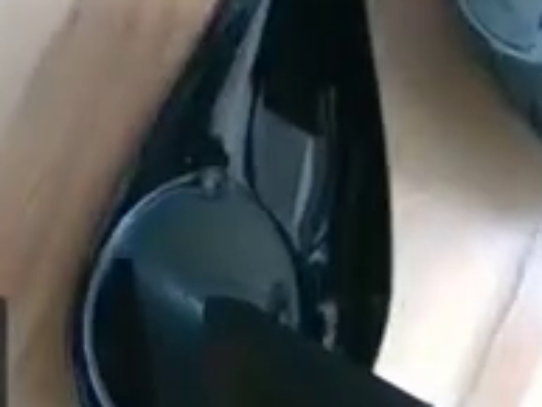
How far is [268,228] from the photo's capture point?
136mm

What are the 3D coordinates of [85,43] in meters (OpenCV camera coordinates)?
(-0.027, -0.024, 0.133)

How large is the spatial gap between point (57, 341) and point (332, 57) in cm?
5.8

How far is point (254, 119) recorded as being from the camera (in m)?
0.134

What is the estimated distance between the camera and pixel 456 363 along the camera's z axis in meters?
0.170

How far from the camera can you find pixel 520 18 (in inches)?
5.73

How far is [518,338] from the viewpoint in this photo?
17.7 cm

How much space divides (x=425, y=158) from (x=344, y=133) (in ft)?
0.093

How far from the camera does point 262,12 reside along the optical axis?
0.436 ft

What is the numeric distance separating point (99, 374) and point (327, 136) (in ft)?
0.158

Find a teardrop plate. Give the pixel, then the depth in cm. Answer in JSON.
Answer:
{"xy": [265, 206], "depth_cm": 13.6}

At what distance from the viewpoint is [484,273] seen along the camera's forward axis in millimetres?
173

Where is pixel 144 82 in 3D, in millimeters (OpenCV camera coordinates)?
(-19, -18, 139)

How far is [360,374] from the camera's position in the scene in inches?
3.47

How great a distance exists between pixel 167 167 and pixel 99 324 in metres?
0.024
